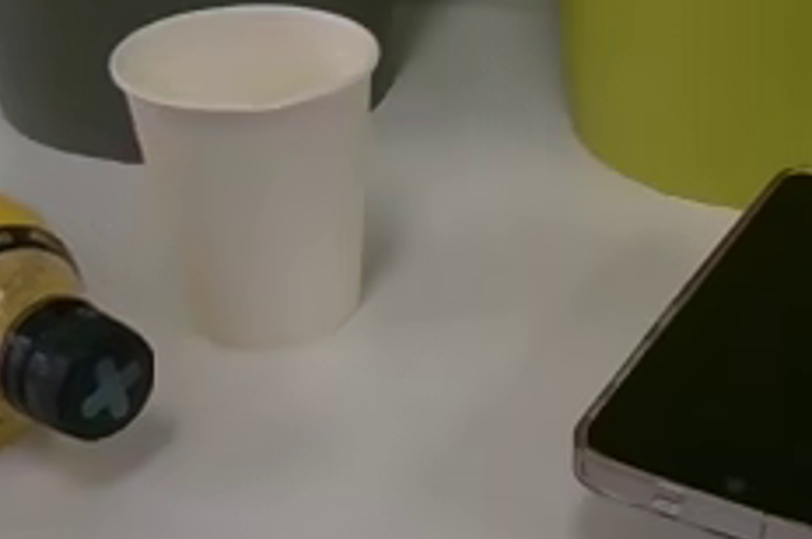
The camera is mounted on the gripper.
Which horizontal direction should the white paper cup @ <253, 169> be moved so that it is in the centre of the image, not off to one side?
Right.

Is the white paper cup @ <253, 169> narrow enough for a parallel gripper with a 2.8 cm stroke? Write 1 for yes and 0 for no.
0

